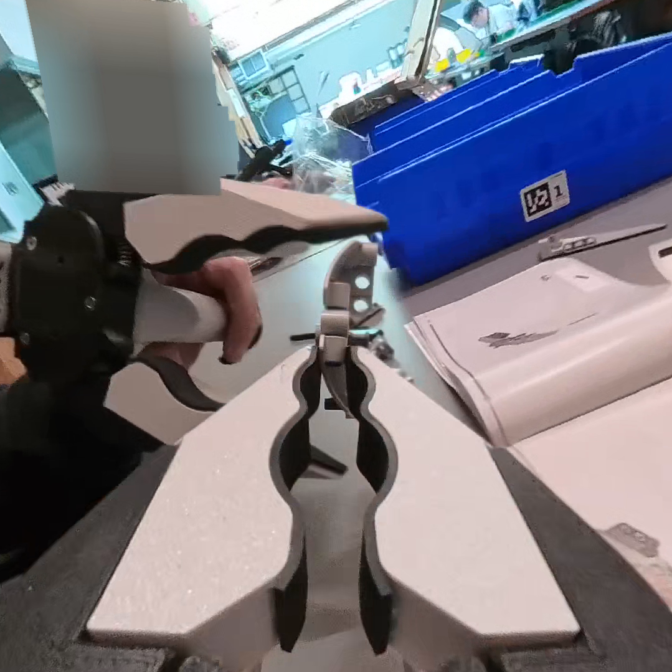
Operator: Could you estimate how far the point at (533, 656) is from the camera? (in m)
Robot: 0.057 metres
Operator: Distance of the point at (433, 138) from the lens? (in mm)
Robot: 627 millimetres
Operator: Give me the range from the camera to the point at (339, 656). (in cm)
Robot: 17.5 centimetres
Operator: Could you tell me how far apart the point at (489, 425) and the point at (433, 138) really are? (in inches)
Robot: 18.8 inches
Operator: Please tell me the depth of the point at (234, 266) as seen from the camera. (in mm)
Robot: 252 millimetres
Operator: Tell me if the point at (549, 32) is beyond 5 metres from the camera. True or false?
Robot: false
